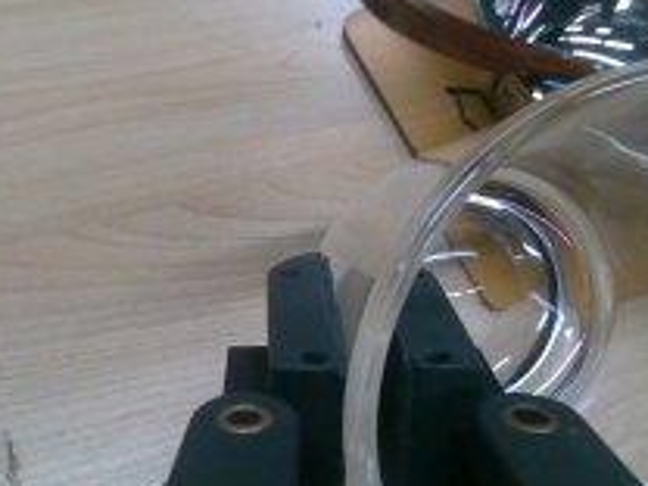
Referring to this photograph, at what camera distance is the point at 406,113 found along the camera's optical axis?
0.807 feet

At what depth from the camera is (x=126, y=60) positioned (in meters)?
0.238

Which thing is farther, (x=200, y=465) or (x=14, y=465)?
(x=14, y=465)

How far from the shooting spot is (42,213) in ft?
0.650

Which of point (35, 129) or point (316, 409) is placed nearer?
point (316, 409)

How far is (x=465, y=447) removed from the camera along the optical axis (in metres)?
0.078

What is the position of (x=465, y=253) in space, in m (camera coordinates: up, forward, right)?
(-0.003, 0.200, 0.041)

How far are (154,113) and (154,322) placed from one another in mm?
78

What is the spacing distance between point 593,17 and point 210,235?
0.158 m

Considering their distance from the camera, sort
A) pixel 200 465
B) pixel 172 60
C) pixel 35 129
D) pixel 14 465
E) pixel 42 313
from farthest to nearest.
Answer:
pixel 172 60 → pixel 35 129 → pixel 42 313 → pixel 14 465 → pixel 200 465

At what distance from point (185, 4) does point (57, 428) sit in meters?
0.167

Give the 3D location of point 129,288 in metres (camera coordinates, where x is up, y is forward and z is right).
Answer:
(-0.013, 0.191, -0.056)

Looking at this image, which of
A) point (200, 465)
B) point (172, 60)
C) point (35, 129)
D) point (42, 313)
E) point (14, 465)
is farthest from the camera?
point (172, 60)

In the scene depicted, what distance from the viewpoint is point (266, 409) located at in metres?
0.074

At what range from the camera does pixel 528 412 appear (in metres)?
0.077

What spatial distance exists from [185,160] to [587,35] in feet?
0.494

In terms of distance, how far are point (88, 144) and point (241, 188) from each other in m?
0.051

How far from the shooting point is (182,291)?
19.4cm

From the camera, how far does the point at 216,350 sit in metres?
0.186

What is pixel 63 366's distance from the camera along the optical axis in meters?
0.175

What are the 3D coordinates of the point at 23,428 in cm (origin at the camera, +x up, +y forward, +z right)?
(-4.7, 16.4, -7.6)

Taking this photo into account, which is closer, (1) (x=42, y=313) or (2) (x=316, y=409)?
(2) (x=316, y=409)

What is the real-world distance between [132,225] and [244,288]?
4.0 cm
